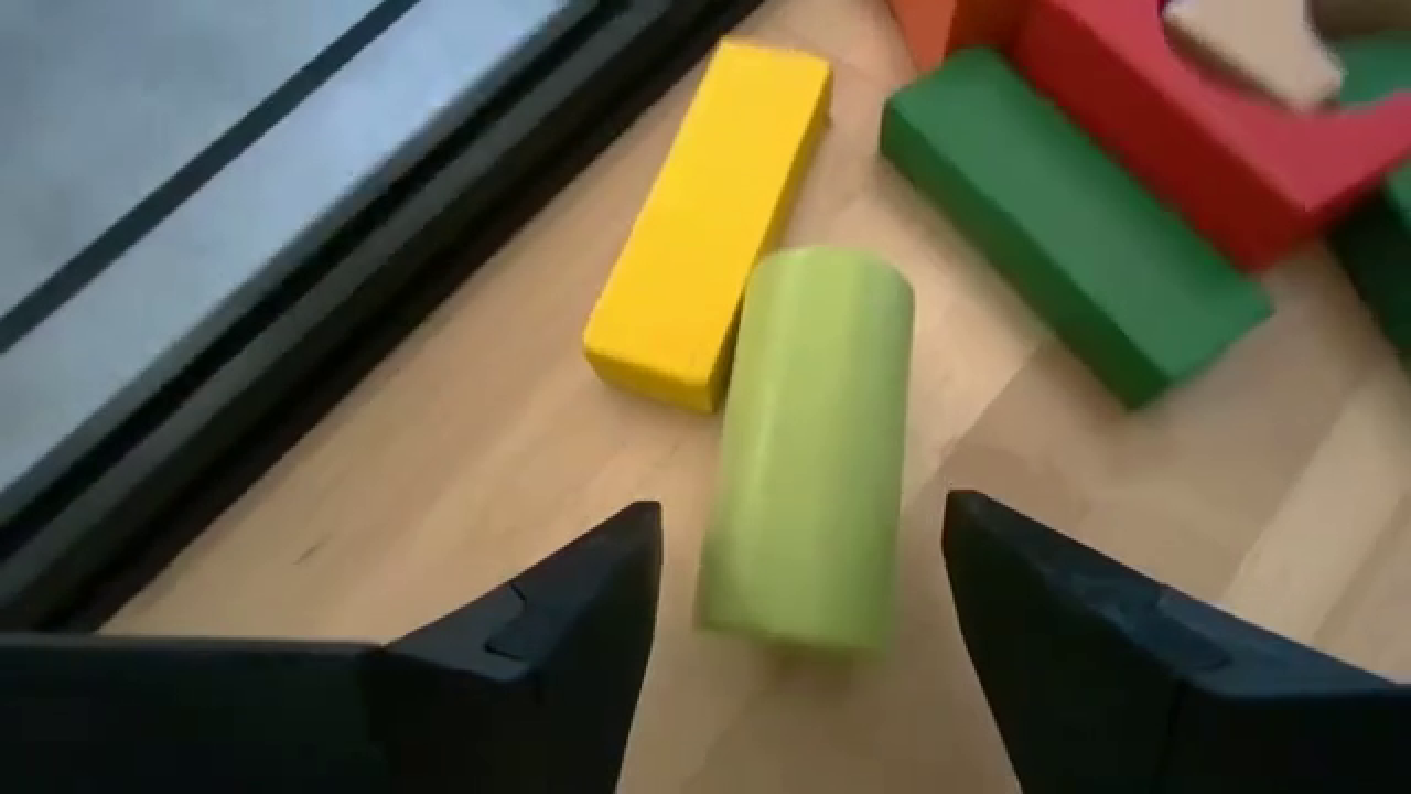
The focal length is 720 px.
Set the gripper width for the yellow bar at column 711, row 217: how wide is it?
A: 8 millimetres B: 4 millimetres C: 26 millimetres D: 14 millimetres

C

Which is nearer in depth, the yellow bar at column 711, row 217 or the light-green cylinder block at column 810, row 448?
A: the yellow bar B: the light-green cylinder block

B

